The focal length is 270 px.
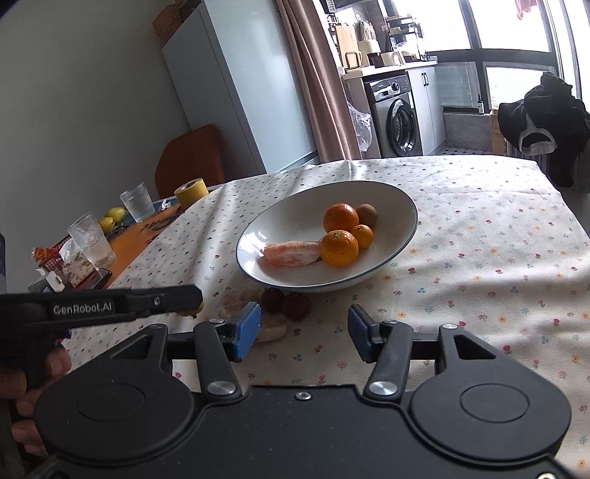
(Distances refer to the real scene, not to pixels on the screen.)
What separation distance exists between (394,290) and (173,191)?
50.82 inches

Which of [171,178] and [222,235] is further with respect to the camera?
[171,178]

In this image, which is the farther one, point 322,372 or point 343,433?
point 322,372

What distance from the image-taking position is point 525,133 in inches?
29.62

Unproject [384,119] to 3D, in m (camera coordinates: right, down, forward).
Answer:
(0.531, -0.802, 1.595)

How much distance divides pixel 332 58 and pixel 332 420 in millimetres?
1428

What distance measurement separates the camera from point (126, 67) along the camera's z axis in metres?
0.984

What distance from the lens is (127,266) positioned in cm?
46.9

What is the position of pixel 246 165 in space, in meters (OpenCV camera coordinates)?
(-0.246, -0.342, 1.167)

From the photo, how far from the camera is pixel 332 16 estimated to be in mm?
1274

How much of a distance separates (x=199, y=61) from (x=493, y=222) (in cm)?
123.8

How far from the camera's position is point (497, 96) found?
183.7 cm

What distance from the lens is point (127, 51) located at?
949mm

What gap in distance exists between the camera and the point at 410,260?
0.873ft

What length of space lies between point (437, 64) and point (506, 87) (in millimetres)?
741

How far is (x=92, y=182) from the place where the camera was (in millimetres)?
1039

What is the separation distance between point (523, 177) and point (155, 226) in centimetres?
77.5

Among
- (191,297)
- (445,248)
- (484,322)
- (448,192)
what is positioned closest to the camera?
(191,297)

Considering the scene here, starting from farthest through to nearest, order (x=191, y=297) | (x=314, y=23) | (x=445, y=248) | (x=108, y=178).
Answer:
(x=108, y=178) > (x=314, y=23) > (x=445, y=248) > (x=191, y=297)

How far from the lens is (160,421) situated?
4.1 cm

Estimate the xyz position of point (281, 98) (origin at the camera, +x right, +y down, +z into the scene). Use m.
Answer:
(-0.095, -0.640, 1.096)

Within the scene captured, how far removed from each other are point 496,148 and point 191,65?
2.326 m

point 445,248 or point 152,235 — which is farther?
point 152,235
